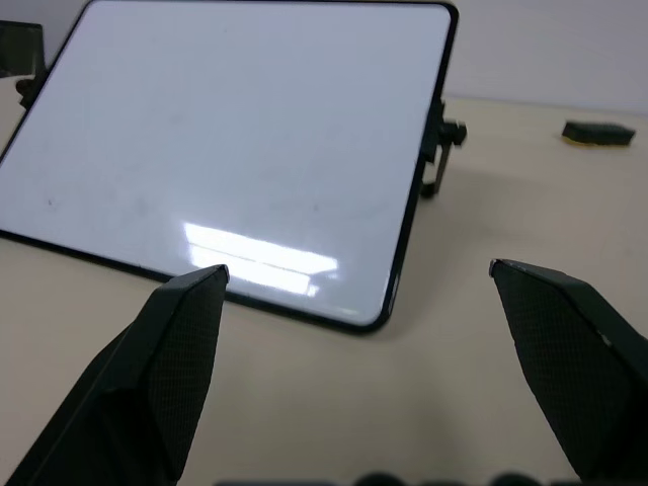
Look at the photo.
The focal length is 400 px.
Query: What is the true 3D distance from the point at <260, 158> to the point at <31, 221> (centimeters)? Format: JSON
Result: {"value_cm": 14.8}
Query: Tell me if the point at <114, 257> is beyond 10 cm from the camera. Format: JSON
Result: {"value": true}
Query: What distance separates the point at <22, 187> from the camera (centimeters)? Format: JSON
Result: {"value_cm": 25.0}
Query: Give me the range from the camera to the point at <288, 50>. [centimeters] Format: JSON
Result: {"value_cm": 24.8}
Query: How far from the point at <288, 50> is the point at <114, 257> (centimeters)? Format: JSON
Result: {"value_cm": 16.3}
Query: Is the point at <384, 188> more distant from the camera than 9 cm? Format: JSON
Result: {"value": true}
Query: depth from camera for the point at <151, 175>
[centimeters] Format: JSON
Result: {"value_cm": 23.5}
